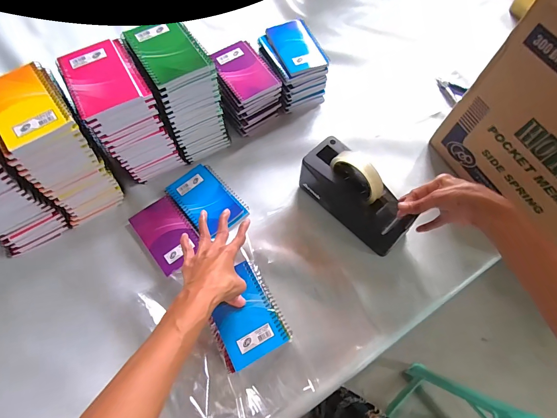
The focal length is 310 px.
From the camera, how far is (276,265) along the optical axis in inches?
20.79

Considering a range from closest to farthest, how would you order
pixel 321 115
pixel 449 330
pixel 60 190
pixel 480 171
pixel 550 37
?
pixel 550 37
pixel 60 190
pixel 480 171
pixel 321 115
pixel 449 330

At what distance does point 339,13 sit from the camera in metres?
0.81

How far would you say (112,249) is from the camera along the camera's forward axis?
545mm

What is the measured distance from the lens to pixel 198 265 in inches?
16.28

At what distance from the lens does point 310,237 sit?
21.82 inches

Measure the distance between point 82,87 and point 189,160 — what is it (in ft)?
0.69

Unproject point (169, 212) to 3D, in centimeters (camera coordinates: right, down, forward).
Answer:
(-19.7, 0.7, 56.6)

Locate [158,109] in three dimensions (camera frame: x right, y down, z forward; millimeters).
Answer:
(-182, -151, 477)

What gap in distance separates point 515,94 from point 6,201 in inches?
29.34

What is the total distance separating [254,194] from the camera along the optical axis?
59.6 cm

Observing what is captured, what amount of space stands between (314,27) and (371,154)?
0.38m

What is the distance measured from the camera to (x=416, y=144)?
647 mm

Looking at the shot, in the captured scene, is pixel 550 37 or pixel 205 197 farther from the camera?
pixel 205 197

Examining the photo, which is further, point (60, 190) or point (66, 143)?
point (60, 190)

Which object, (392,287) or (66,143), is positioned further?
(392,287)

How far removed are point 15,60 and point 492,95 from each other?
0.98 m

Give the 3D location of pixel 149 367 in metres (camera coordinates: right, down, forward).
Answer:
(-0.118, 0.146, 0.288)

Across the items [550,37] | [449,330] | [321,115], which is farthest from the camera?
[449,330]

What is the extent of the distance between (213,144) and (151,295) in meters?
0.29

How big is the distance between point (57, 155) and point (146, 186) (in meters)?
0.17

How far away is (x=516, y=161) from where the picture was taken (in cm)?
48.7

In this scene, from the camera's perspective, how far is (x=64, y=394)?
1.595 ft
